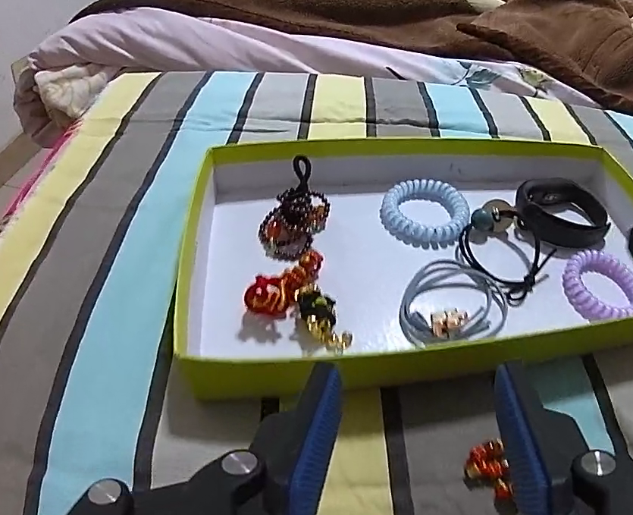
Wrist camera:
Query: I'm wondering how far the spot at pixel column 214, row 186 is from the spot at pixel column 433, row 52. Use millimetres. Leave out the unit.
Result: 482
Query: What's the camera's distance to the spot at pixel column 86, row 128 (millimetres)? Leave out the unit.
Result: 352
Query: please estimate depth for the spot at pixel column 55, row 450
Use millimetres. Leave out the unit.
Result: 169
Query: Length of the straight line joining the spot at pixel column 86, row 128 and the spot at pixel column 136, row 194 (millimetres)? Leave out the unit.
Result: 119
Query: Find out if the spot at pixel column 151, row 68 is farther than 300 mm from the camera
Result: yes
